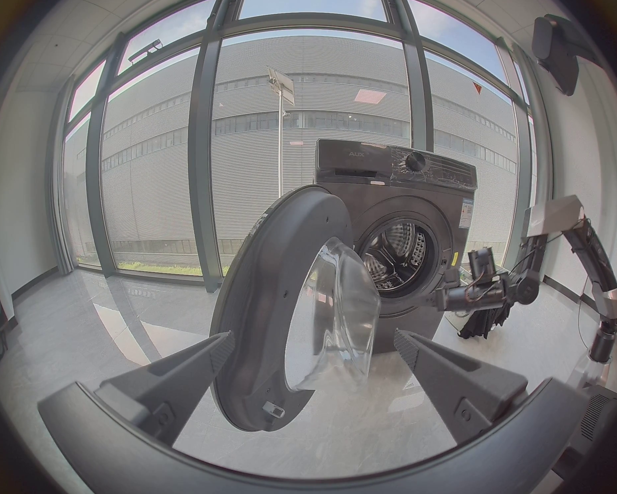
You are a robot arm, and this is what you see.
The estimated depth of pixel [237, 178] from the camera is 110.0 centimeters.
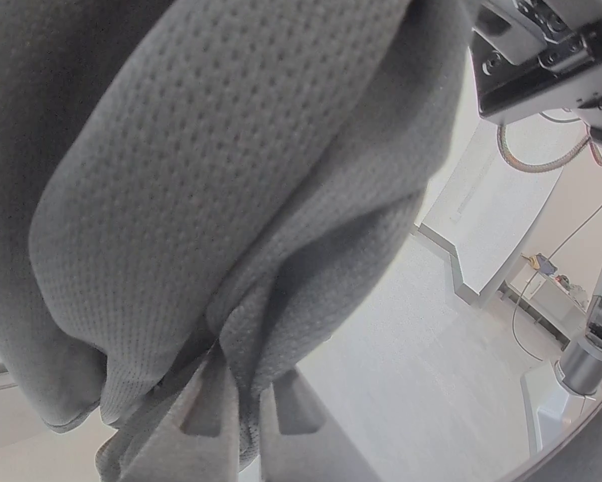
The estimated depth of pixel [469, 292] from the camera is 169.1 centimeters.
